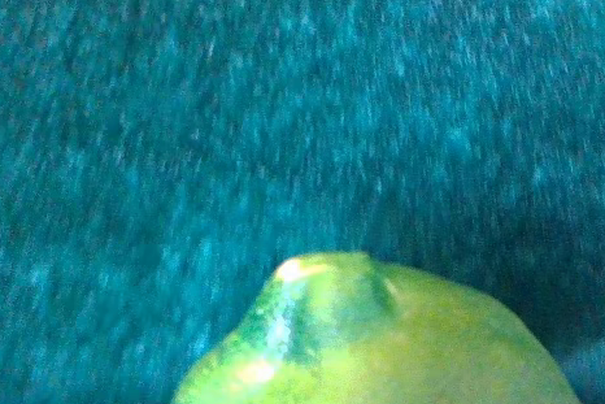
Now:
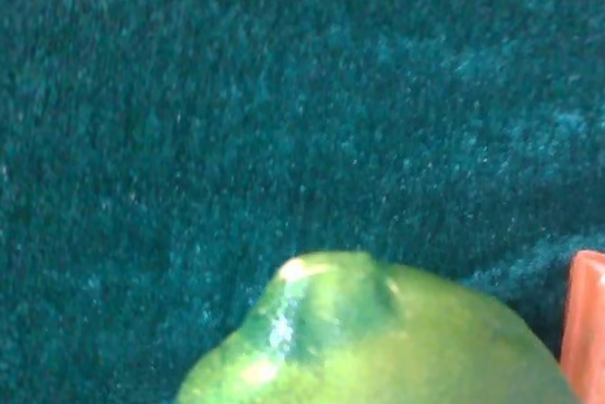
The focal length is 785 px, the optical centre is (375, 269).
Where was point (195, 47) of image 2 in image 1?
out of view
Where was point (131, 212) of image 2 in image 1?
[114, 179]
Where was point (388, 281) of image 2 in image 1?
moved
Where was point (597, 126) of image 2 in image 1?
out of view
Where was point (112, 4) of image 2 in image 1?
out of view
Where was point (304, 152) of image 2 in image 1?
[389, 131]
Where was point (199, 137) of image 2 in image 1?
[236, 81]
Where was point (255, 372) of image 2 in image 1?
moved
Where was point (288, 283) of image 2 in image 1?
moved
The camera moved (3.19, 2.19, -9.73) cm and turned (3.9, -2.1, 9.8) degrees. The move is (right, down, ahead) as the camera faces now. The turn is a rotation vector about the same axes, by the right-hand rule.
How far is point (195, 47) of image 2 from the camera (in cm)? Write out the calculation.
Same point in image 1: out of view, so can't triangulate
Depth ≈ 27.7 cm
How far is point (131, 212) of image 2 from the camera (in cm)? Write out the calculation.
Same point in image 1: (114, 179)
Lens distortion: small
With the camera's turn undone = (114, 179) rotated by (-3.9, 2.1, -9.8) degrees = (140, 276)
Shift in y = 276 − 212 = 64 px
Pixels from centre = 276 − 269 = 7 px
Depth = (focal length × move down − pixels from centre × move ahead) ÷ shift = (785 × 2.19 − 7 × (-9.73)) ÷ 64 = (1719.15 − (-68.11)) ÷ 64 = 1787.26 ÷ 64 = 27.9 cm
